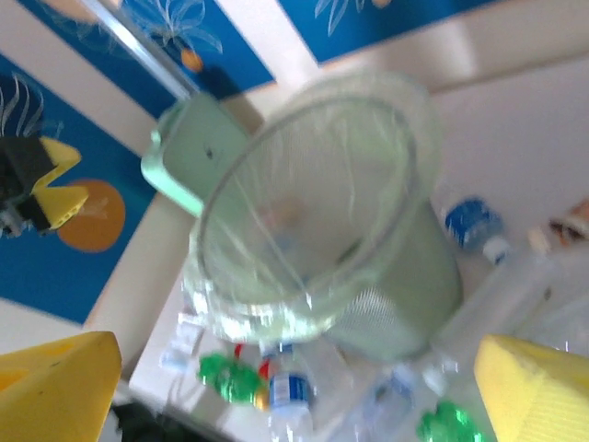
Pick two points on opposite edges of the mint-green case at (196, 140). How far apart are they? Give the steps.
True size ≈ 27.2 cm
Endpoints: (162, 192), (221, 105)
Size in the image = sqrt((221 - 162)^2 + (192 - 105)^2) = 105 px
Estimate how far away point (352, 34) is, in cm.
71.0
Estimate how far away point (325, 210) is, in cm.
56.2
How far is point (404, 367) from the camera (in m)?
0.46
